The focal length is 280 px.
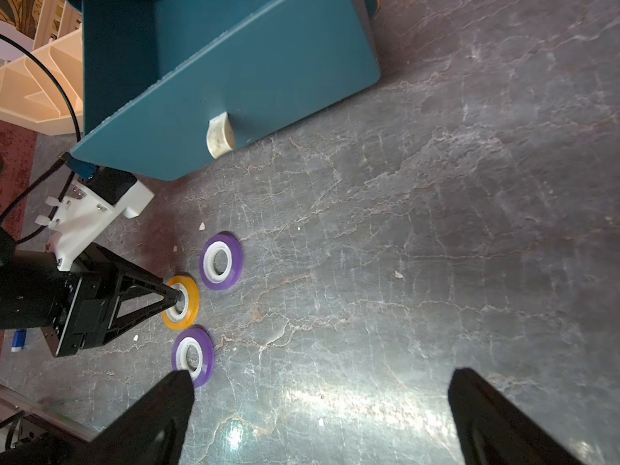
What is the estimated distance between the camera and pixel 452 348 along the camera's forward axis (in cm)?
18.7

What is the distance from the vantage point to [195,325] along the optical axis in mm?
303

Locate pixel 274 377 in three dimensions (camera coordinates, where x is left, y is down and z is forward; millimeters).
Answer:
(31, 119, 249)

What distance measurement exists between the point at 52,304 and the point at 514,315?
13.33 inches

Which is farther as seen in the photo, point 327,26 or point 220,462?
point 220,462

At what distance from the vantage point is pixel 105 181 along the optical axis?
23.8cm

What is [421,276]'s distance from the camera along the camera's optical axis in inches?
7.92

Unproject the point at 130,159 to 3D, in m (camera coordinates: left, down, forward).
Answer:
(0.121, -0.046, 0.190)

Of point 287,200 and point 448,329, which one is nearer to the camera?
point 448,329

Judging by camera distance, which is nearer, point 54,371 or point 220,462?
point 220,462

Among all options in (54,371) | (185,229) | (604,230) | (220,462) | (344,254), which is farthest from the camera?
(54,371)

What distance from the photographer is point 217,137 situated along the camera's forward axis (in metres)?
0.155

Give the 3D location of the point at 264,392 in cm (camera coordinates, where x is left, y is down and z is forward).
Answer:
(4.0, 13.3, 25.2)

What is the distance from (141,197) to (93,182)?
36 millimetres

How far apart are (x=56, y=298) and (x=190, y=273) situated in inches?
4.40

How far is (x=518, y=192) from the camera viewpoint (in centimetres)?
17.9

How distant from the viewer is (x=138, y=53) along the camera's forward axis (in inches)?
8.97

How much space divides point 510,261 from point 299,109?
16.1 cm

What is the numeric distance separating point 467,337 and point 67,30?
0.546m

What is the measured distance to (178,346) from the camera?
0.300 meters

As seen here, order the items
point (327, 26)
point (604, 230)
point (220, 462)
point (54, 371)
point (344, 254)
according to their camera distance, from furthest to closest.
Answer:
point (54, 371)
point (220, 462)
point (344, 254)
point (604, 230)
point (327, 26)

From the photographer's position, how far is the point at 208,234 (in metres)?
0.311

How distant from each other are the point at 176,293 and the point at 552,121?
0.352 m
